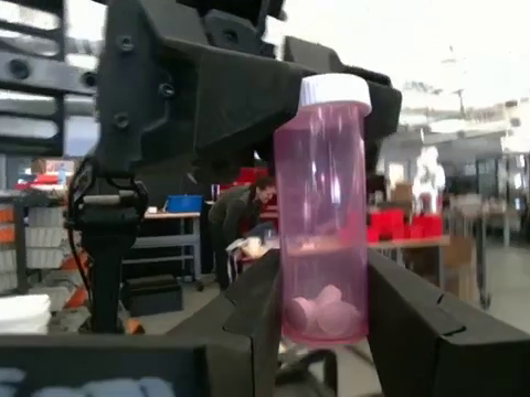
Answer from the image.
Operator: Is the pink bottle wider than a width of 3.4 cm? Answer yes or no.
Robot: no
Operator: What is the camera-frame offset (left/right, up/down, forward/back) of the white cap located at (x=331, y=87) relative to the pink bottle located at (x=319, y=145)? Measure in centimetres.
Robot: right: 0.3 cm, up: 1.4 cm, back: 0.2 cm
